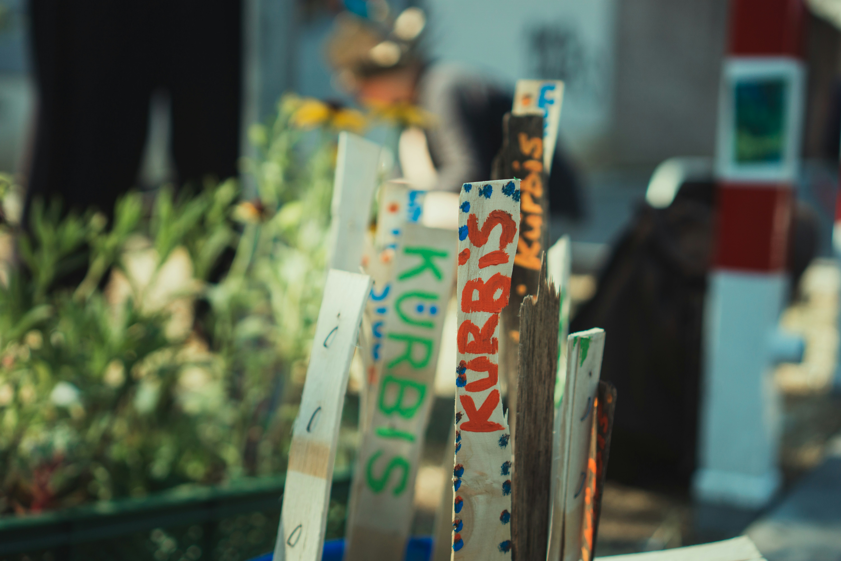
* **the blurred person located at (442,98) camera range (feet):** 9
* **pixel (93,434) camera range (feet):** 6
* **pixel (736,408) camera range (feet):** 8
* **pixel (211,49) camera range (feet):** 9
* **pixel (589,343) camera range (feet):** 4
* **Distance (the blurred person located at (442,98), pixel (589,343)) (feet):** 5
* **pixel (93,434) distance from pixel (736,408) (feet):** 4
